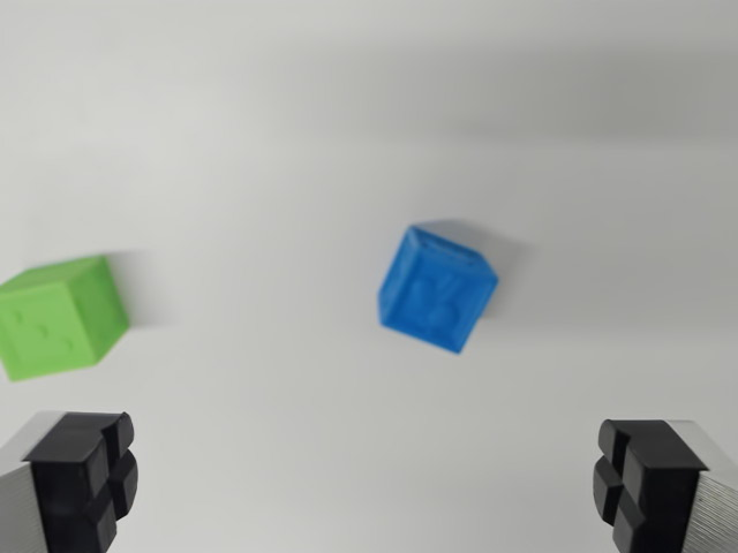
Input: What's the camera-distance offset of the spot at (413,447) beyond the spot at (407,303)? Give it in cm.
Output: approximately 8.8 centimeters
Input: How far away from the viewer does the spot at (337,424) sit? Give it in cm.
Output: approximately 42.6 centimeters
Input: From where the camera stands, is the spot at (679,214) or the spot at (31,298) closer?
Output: the spot at (31,298)
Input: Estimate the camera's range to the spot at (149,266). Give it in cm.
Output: approximately 38.3 centimeters
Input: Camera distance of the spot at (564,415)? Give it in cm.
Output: approximately 43.0 centimeters
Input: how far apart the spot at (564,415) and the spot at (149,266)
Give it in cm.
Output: approximately 31.0 centimeters
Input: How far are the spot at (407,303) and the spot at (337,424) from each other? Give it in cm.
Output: approximately 13.0 centimeters
